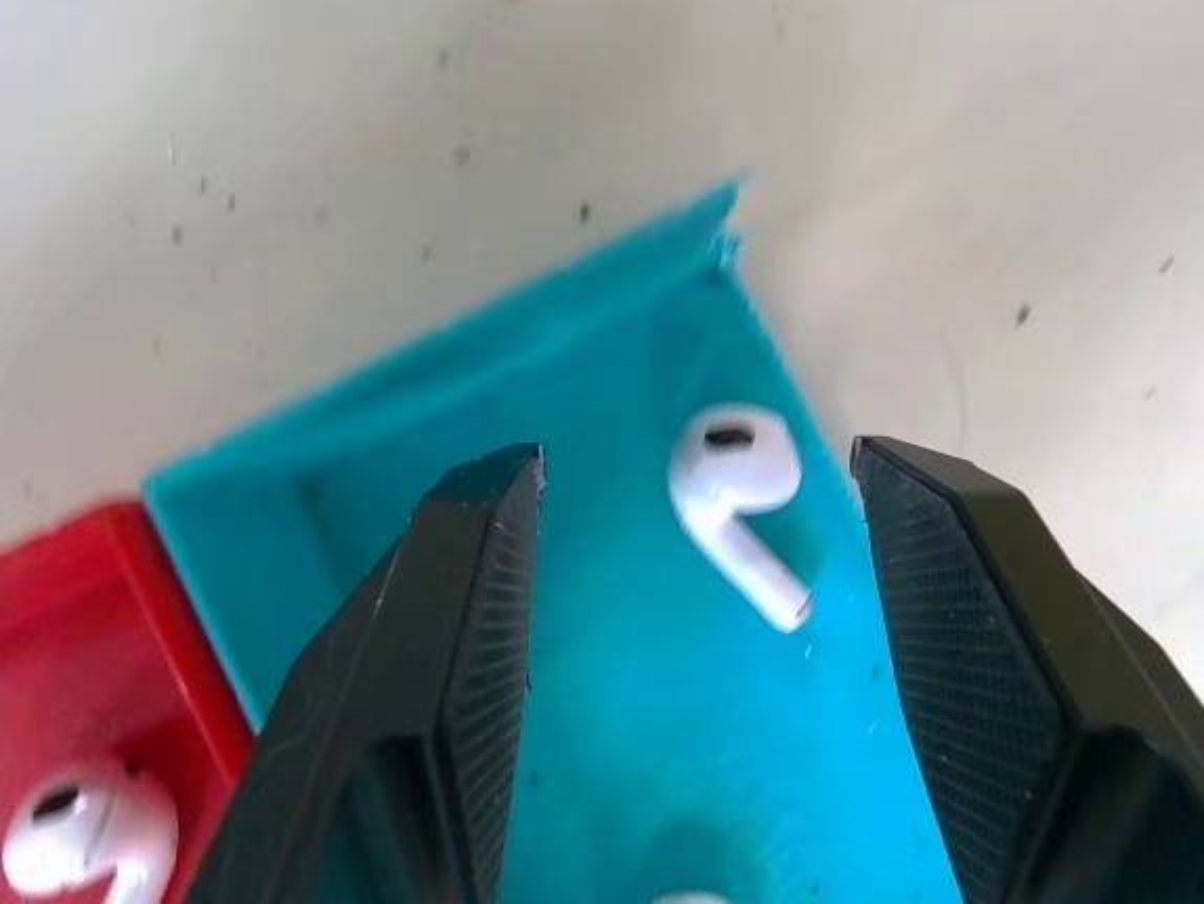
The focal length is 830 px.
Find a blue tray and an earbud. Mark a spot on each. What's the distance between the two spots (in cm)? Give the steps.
Blue tray: pixel (710, 751), depth ≈ 12.8 cm
Earbud: pixel (735, 462), depth ≈ 11.5 cm
Difference in the image plane ≈ 4.6 cm
Depth difference = 12.8 − 11.5 = 1.3 cm
Straight-line distance = √(difference in the image plane² + depth difference²) = √(4.6² + 1.3²) = 4.8 cm
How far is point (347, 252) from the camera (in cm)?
13.7
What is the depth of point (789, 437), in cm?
12.8
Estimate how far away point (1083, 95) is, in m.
0.142
